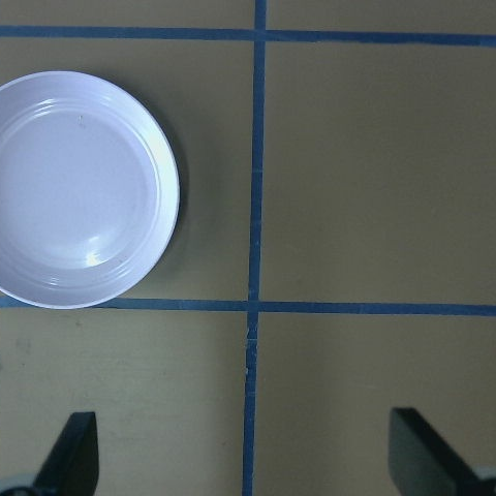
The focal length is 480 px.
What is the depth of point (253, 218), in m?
0.43
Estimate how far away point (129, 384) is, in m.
0.44
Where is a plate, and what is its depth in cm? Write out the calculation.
Location: (62, 178)
Opposite edges: (60, 71), (60, 307)
Span in pixels = 307 - 71 = 236 px
Real span ≈ 19.8 cm
Depth = focal length · real span / span in pixels = 480 · 19.8 / 236 = 40.3 cm
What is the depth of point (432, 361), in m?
0.44
